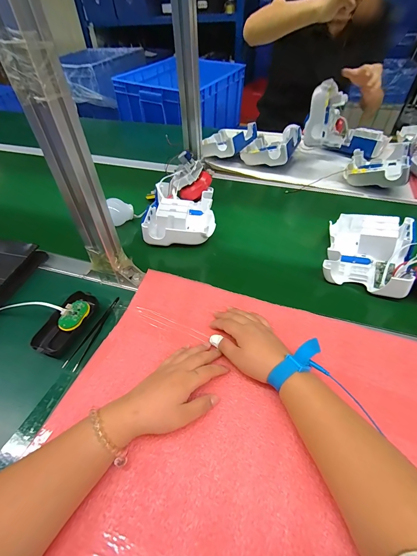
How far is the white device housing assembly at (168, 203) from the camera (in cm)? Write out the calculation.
Edge pixels: (185, 151), (185, 245)
True size ≈ 20.7 cm
Size in pixels = 245 − 151 = 94 px
Focal length ≈ 280 px
Depth = focal length × true size ÷ size in pixels = 280 × 20.7 ÷ 94 = 61.7 cm
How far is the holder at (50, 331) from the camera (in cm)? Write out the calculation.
Edge pixels: (91, 295), (42, 354)
True size ≈ 12.1 cm
Size in pixels = √((91 − 42)² + (354 − 295)²) = 77 px
Depth = focal length × true size ÷ size in pixels = 280 × 12.1 ÷ 77 = 44.0 cm
